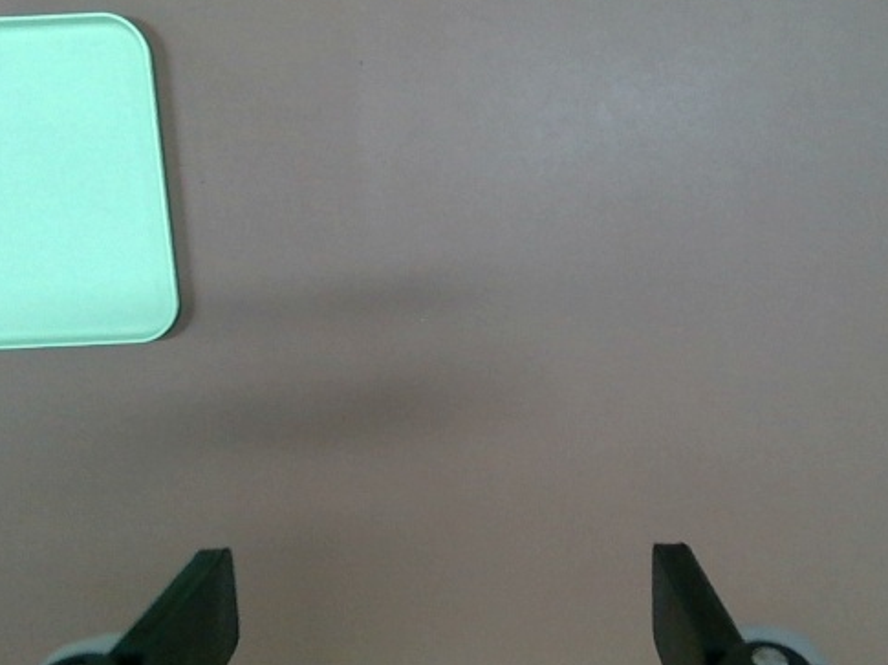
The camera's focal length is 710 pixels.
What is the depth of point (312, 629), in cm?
64.4
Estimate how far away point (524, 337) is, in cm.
60.2
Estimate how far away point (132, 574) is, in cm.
63.6
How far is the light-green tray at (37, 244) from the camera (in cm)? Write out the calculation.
Physical span ≈ 26.8 cm
Edges: (25, 16), (40, 345)
Span in pixels = sqrt((40 - 25)^2 + (345 - 16)^2) = 329 px
Depth = focal length * physical span / span in pixels = 710 * 26.8 / 329 = 57.8 cm
